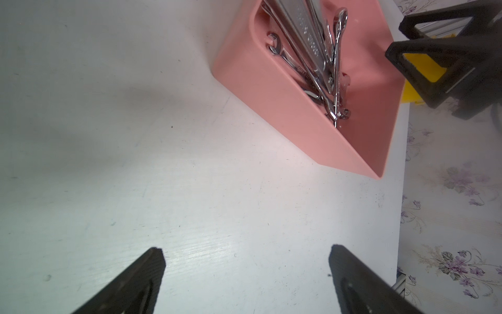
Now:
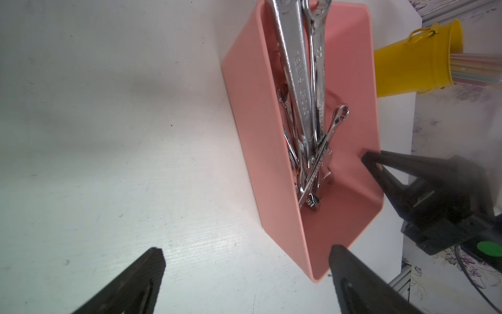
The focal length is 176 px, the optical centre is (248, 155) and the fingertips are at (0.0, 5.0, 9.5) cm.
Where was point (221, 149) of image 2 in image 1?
[222, 154]
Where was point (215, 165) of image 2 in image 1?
[216, 170]
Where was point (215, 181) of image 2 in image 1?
[216, 187]
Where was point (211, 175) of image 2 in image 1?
[212, 181]
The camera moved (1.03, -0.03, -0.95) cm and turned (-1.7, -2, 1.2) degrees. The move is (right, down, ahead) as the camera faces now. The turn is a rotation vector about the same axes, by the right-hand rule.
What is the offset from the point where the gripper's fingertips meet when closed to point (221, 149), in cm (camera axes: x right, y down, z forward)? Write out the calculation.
In image 1: (222, 154)
Lens distortion: small
With the camera's turn undone = (222, 154) rotated by (1.7, 2, -1.2) degrees = (228, 149)
Disparity in x = 228 - 221 = 7 px, too small to triangulate
Estimated depth: about 19.7 cm
Right of the camera: about -3.1 cm
Down from the camera: about -0.5 cm
From the fingertips = (right, down, depth) - fingertips = (-3.1, -0.5, 19.7) - (0.0, 5.0, 9.5) = (-3.1, -5.5, 10.2) cm
Between the fingers? no
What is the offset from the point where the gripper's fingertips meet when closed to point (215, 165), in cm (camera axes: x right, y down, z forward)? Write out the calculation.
In image 1: (216, 170)
Lens distortion: small
With the camera's turn undone = (216, 170) rotated by (1.7, 2, -1.2) degrees = (223, 165)
Disparity in x = 223 - 215 = 8 px, too small to triangulate
Estimated depth: about 19.6 cm
Right of the camera = (x - centre x) * depth / focal length = (215 - 248) * 19.6 / 176 = -3.7 cm
Down from the camera = (y - centre y) * depth / focal length = (165 - 155) * 19.6 / 176 = 1.1 cm
From the fingertips = (right, down, depth) - fingertips = (-3.7, 1.1, 19.6) - (0.0, 5.0, 9.5) = (-3.7, -3.9, 10.1) cm
Between the fingers? no
